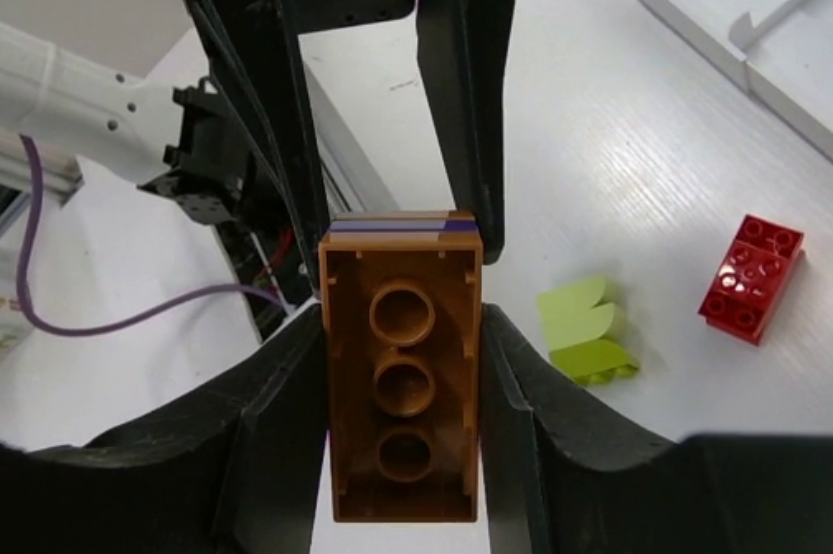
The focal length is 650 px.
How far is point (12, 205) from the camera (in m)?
0.848
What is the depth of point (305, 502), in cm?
11.2
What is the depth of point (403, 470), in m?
0.139
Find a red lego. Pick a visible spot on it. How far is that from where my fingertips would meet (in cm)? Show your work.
Where the fingertips would meet: at (404, 317), depth ≈ 14.9 cm
Red lego: at (754, 272), depth ≈ 35.2 cm
Ahead = object depth - fingertip depth = 35.2 - 14.9 = 20.3 cm
Right of the fingertips ≈ 18.3 cm
Down from the fingertips ≈ 0.2 cm
Distance = √(ahead² + right² + down²) = √(20.3² + 18.3² + 0.2²) = 27.3 cm
